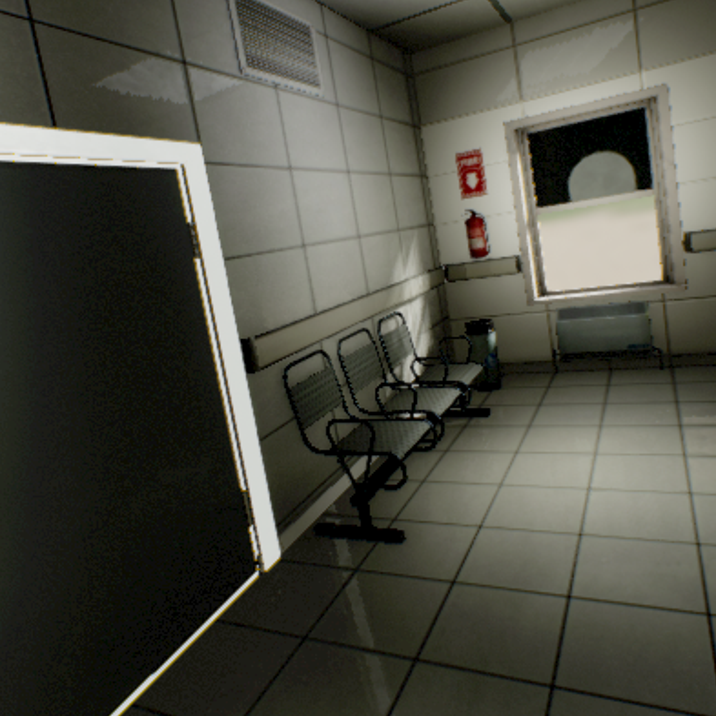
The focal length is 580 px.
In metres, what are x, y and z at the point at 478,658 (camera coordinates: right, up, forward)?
(0.45, -1.11, 2.28)

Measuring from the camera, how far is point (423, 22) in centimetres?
470

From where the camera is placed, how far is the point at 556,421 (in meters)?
4.49

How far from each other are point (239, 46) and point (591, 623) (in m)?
3.26

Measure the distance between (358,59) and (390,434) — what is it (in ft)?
10.0

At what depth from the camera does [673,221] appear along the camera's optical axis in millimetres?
4996

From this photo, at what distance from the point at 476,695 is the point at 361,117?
3.92 metres

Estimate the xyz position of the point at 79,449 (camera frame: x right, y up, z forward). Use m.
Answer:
(-1.03, -0.33, 2.16)

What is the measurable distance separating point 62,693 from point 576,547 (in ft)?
7.26

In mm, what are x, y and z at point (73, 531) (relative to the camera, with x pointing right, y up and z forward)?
(-1024, -614, 2139)

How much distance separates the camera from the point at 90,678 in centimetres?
219

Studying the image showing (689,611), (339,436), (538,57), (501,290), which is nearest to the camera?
(689,611)

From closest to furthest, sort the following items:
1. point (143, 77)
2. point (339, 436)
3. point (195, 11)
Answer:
1. point (143, 77)
2. point (195, 11)
3. point (339, 436)

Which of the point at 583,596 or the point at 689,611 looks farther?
the point at 583,596

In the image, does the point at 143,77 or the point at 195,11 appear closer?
the point at 143,77

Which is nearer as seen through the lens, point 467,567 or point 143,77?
point 143,77

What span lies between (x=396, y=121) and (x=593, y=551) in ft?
12.9

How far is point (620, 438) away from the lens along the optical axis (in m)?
4.01

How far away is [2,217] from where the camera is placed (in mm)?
1921

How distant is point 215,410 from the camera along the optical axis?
283cm

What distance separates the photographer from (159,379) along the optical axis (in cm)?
252

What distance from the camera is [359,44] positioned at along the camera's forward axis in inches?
180

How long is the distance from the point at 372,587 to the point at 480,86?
15.1ft
